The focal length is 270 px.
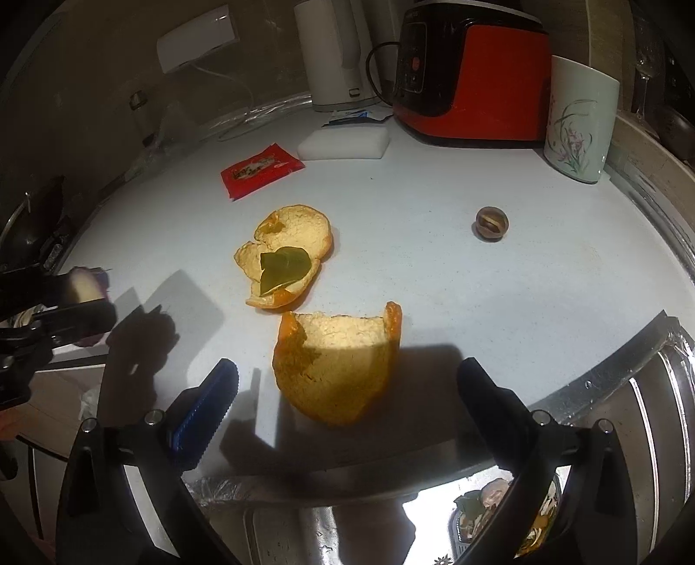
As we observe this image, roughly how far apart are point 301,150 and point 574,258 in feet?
0.99

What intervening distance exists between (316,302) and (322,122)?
37.6 centimetres

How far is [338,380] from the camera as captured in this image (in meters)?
0.10

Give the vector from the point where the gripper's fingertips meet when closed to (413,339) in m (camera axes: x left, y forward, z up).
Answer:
(-0.034, 0.006, 0.009)

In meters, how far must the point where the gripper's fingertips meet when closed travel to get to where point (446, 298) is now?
0.07

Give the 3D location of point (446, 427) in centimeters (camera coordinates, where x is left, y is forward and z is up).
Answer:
(-4.6, 10.4, -6.4)

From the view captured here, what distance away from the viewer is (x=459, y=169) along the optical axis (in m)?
0.23

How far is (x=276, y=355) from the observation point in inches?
4.31

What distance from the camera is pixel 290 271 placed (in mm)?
160

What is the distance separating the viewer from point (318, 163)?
0.939 ft

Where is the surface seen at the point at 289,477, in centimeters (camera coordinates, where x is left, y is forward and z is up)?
(2.7, 10.0, -9.0)

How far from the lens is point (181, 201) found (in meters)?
0.31

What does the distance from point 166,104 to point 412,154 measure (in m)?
0.63

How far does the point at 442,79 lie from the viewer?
8.20 inches

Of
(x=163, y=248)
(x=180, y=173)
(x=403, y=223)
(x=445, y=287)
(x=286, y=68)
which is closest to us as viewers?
(x=445, y=287)

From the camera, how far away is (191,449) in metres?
0.06

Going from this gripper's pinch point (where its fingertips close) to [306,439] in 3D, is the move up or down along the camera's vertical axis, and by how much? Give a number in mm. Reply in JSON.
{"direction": "down", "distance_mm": 36}

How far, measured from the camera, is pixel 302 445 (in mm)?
110

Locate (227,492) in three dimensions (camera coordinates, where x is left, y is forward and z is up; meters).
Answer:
(0.060, 0.095, -0.104)

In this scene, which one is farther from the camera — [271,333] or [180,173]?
[180,173]

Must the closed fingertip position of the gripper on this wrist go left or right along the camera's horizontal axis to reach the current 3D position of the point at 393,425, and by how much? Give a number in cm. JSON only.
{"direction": "right", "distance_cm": 2.1}

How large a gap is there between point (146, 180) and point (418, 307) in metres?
0.66

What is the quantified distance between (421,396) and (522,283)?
0.314 ft

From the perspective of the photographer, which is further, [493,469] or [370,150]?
[370,150]

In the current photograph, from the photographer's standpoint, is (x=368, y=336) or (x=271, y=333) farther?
(x=271, y=333)

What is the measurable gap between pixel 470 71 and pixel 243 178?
290mm

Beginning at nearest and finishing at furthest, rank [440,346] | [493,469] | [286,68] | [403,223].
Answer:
1. [493,469]
2. [440,346]
3. [403,223]
4. [286,68]
